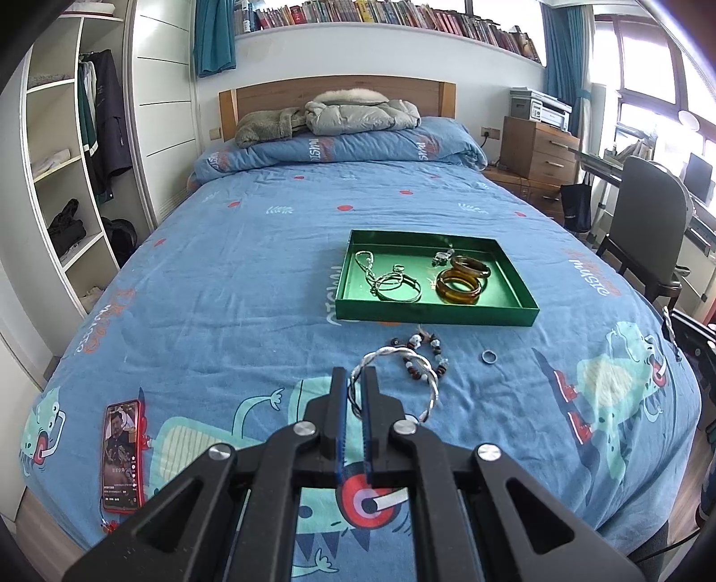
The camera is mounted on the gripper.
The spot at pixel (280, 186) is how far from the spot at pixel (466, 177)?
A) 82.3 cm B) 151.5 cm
A) 82.3 cm
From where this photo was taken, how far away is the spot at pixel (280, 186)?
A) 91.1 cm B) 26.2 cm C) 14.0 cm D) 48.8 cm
A) 91.1 cm
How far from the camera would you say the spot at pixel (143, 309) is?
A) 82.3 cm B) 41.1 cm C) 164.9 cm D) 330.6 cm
B) 41.1 cm
